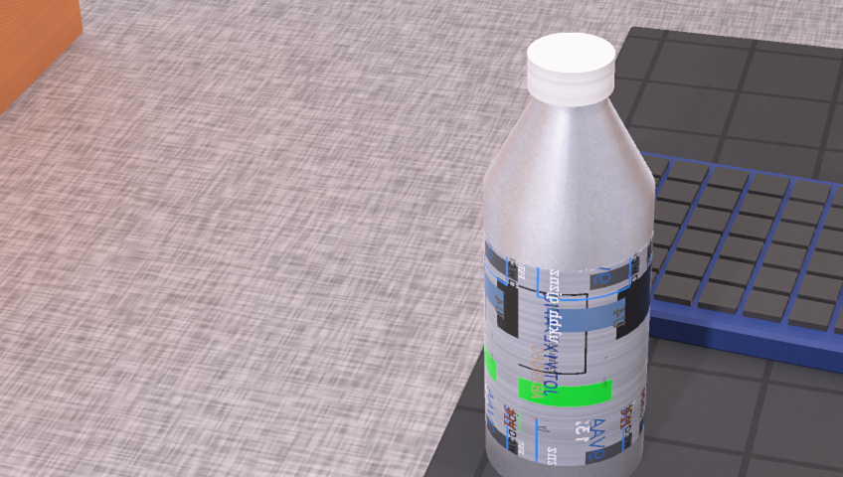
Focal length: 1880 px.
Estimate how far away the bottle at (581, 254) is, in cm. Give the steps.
Real size ~ 6.0 cm
Edge pixels: (483, 254), (651, 254)
Size in pixels = 651 - 483 = 168 px
Distance = focal length * real size / size in pixels = 1880 * 6.0 / 168 = 67.1 cm
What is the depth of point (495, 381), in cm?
70.3
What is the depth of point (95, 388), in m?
2.103
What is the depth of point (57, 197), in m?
2.451
